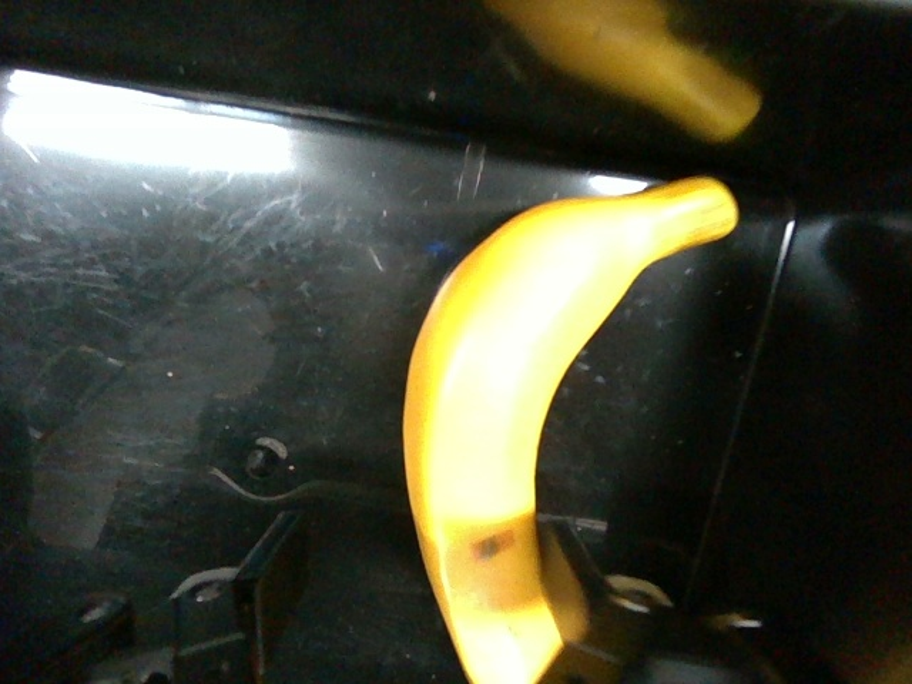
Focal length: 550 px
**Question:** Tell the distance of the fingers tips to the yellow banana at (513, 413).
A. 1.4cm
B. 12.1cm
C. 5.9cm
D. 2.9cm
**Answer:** C.

